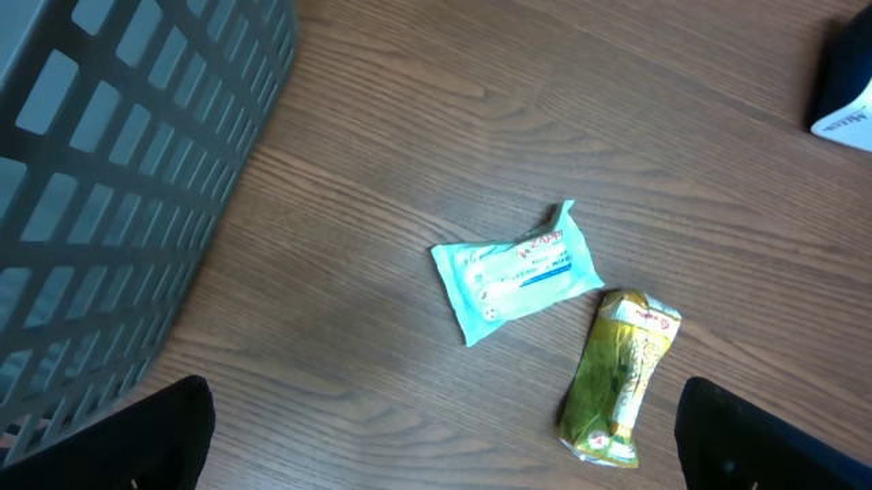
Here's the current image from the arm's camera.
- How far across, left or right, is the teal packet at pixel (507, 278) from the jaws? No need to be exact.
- With respect to the gripper tips, the lateral displacement of the teal packet at pixel (507, 278) is 5 centimeters right.
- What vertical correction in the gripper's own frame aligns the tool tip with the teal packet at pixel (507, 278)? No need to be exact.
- The gripper's vertical error to the teal packet at pixel (507, 278), expressed in its own frame, is 10 centimeters down.
